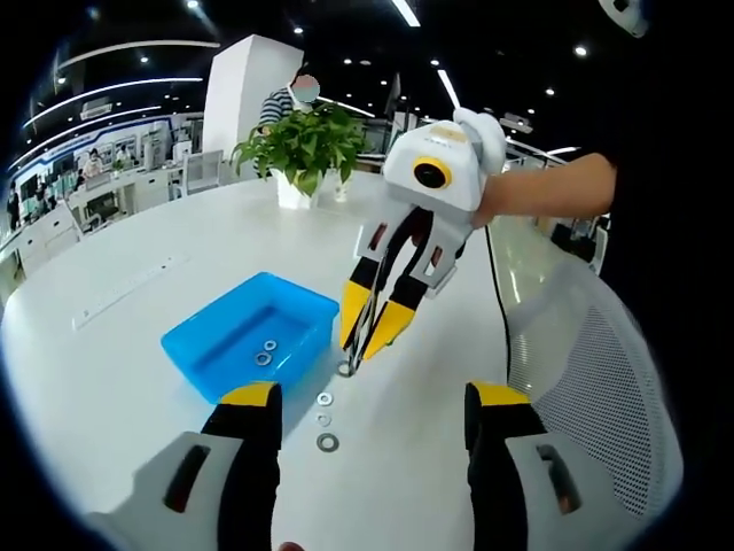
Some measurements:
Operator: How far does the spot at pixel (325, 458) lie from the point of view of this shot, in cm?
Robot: 15.8 cm
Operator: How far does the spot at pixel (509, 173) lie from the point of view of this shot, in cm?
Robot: 22.3 cm
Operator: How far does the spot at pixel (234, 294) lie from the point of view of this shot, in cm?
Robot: 25.0 cm
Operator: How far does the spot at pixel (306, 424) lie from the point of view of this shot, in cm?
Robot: 18.4 cm
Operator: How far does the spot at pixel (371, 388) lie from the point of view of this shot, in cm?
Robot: 23.0 cm
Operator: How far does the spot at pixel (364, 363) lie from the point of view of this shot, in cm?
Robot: 25.8 cm
